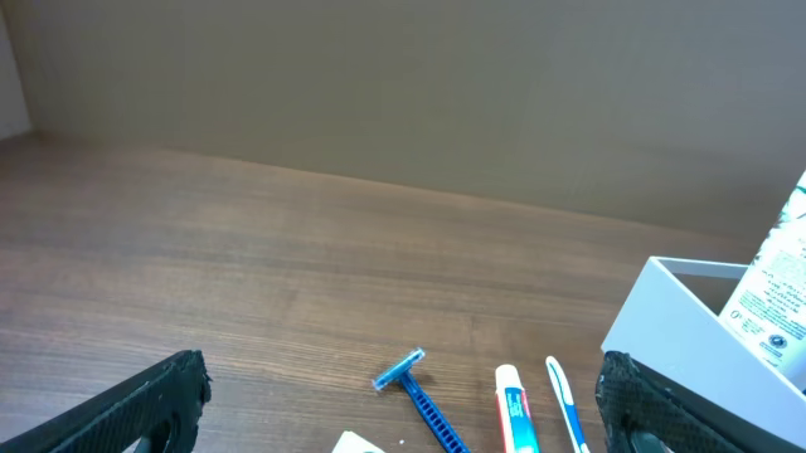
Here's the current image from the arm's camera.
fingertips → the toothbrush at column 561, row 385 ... 10.4 inches
